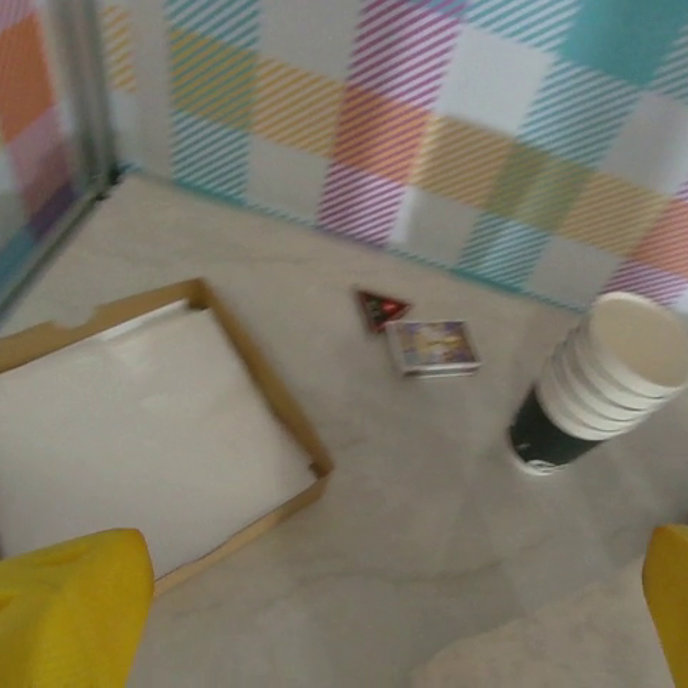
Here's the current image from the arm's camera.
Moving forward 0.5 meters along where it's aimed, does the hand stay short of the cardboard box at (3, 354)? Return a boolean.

False

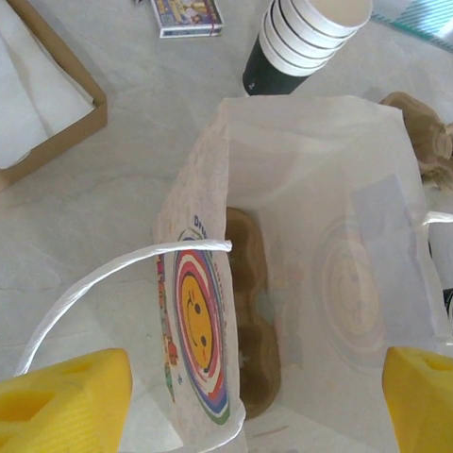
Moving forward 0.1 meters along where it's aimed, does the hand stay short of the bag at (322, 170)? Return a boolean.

True

